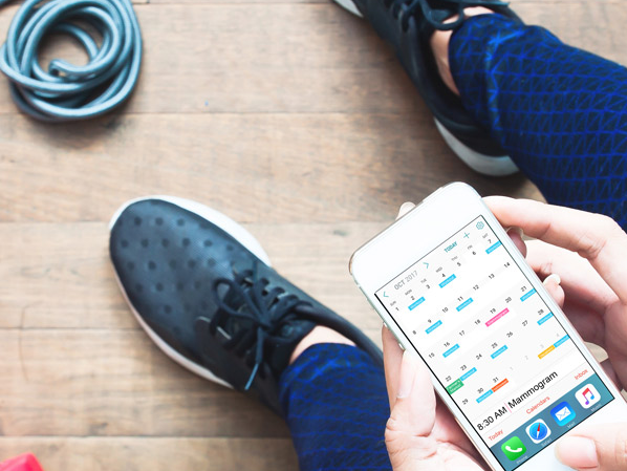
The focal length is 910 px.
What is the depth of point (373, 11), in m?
0.596
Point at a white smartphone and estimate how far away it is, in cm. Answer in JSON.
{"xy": [487, 336], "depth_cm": 40.4}
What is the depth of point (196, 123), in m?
0.608
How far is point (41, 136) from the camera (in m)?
0.609
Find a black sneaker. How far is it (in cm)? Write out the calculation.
Position in the image: (214, 295)
Endpoints: (113, 219), (380, 360)
Size in the image = √((380 − 113)² + (360 − 219)²) = 302 px
Actual size ≈ 19.5 cm
Distance = focal length × actual size ÷ size in the image = 910 × 19.5 ÷ 302 = 58.8 cm
